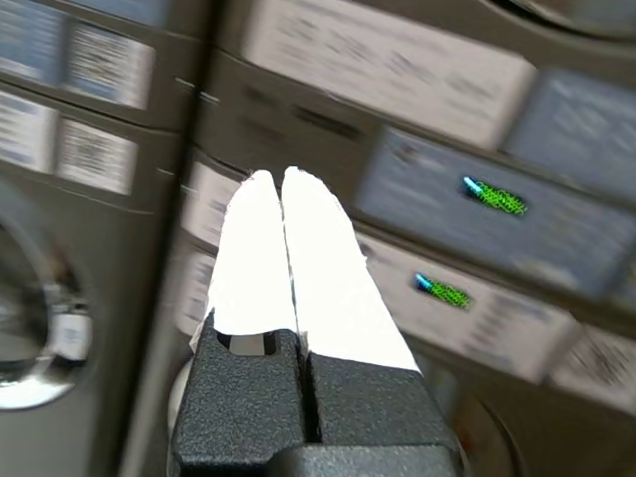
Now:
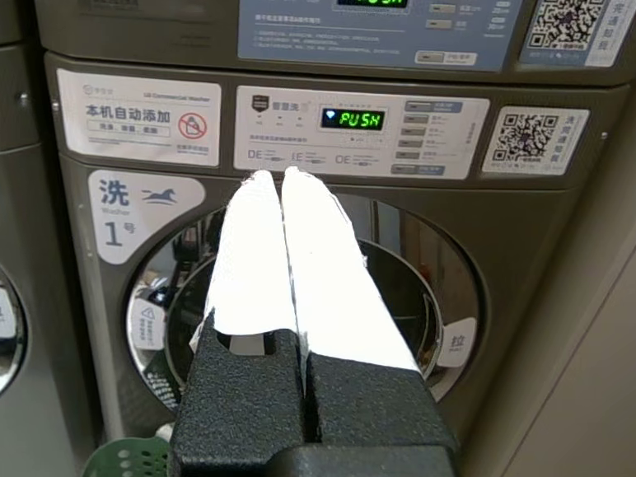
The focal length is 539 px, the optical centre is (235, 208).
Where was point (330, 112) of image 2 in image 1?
[421, 278]
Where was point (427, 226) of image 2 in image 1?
[481, 406]
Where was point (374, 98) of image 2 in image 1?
[464, 281]
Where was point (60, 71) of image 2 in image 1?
[199, 164]
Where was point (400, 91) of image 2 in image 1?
[490, 283]
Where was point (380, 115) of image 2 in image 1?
[466, 297]
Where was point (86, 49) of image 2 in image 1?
[228, 157]
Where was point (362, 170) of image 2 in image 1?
[436, 338]
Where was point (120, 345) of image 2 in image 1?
[161, 401]
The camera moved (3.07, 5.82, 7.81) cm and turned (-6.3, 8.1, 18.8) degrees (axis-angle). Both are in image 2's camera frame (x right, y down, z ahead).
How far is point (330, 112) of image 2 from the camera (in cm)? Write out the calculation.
Same point in image 1: (421, 278)
Lens distortion: small
With the camera's turn undone = (421, 278) rotated by (6.3, -8.1, -18.8) degrees = (343, 169)
Shift in y = 169 - 112 = 57 px
Pixels from centre = 169 - 208 = -39 px
Depth = (focal length * move down - pixels from centre * move ahead) / shift = (539 * 5.82 - (-39) * 7.81) / 57 = (3136.98 - (-304.59)) / 57 = 3441.57 / 57 = 60.4 cm
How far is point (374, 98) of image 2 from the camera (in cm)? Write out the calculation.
Same point in image 1: (464, 281)
Lens distortion: small
With the camera's turn undone = (464, 281) rotated by (6.3, -8.1, -18.8) degrees = (381, 159)
Shift in y = 159 - 98 = 61 px
Pixels from centre = 159 - 208 = -49 px
Depth = (focal length * move down - pixels from centre * move ahead) / shift = (539 * 5.82 - (-49) * 7.81) / 61 = (3136.98 - (-382.69)) / 61 = 3519.67 / 61 = 57.7 cm
